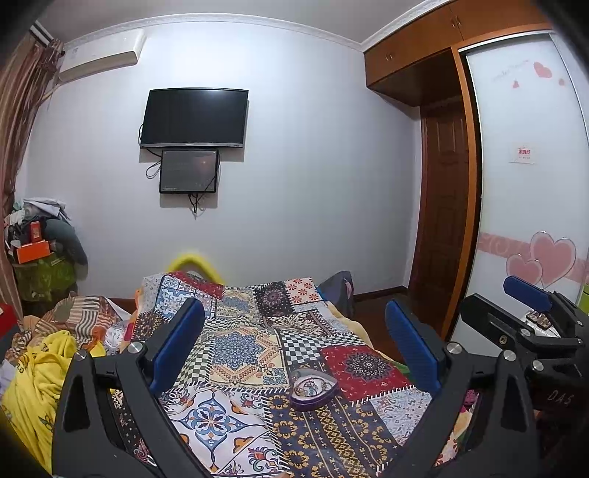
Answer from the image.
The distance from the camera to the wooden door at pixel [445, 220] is 67.3 inches.
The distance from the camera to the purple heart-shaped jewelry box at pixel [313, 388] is 14.3 inches.
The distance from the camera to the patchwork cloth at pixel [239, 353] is 18.5 inches.
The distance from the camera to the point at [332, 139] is 65.7 inches.
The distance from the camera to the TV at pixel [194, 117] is 48.8 inches.
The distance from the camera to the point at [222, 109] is 50.9 inches.
